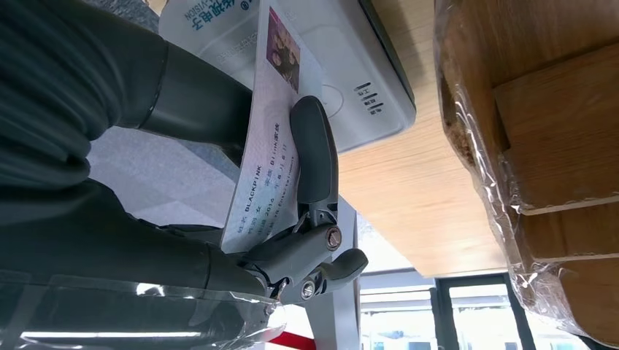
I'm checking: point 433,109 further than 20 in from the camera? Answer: No.
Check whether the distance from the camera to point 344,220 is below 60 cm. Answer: No.
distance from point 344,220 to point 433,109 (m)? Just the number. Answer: 1.305
